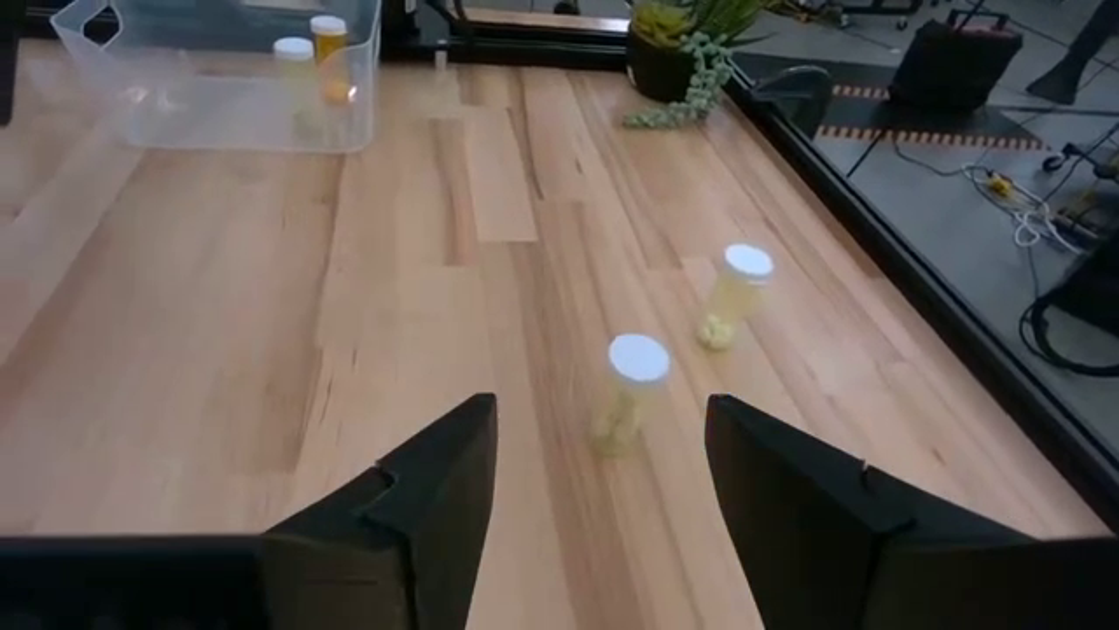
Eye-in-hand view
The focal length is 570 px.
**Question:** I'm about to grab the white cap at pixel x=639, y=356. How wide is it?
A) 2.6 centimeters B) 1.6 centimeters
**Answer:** A

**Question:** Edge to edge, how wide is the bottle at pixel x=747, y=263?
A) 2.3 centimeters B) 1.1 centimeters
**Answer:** A

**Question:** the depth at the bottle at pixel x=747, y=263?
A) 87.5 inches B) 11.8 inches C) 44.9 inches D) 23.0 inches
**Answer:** B

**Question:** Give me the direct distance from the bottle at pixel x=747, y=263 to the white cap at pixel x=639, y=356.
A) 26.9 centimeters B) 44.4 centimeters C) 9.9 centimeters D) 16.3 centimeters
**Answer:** C

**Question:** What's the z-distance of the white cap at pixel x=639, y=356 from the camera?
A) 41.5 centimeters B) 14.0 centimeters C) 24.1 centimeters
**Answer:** C

